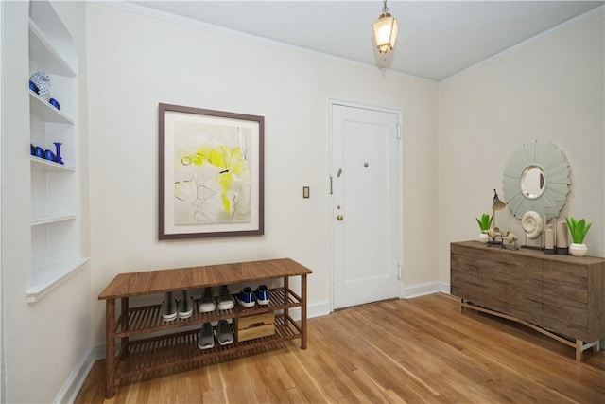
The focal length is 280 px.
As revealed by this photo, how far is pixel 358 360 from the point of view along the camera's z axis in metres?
1.95

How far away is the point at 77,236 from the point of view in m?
1.76

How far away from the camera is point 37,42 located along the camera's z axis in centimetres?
143

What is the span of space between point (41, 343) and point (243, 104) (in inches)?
77.2

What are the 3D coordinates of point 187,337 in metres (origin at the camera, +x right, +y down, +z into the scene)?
(-0.88, 1.03, 2.14)

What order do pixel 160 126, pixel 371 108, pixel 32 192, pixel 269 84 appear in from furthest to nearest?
1. pixel 371 108
2. pixel 269 84
3. pixel 160 126
4. pixel 32 192

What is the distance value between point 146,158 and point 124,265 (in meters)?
0.79

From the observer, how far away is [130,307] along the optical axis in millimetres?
2018

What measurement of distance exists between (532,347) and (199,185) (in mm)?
2797

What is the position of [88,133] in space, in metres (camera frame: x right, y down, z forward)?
(-1.47, -0.47, 1.93)

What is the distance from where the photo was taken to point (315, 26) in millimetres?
2287

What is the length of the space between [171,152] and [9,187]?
1081 mm

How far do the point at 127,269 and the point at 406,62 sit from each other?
3146mm

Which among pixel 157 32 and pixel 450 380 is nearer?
pixel 450 380

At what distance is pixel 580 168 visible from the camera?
7.18 feet

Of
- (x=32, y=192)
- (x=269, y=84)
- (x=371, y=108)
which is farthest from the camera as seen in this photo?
(x=371, y=108)

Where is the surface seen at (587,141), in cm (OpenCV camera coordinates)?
(219, -47, 216)

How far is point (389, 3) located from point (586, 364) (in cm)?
282

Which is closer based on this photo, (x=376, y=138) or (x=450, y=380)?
(x=450, y=380)

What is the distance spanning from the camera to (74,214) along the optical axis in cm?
173

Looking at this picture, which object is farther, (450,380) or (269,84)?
(269,84)

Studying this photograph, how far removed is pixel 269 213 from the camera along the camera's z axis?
2.47 m

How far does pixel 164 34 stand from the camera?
2.13 meters
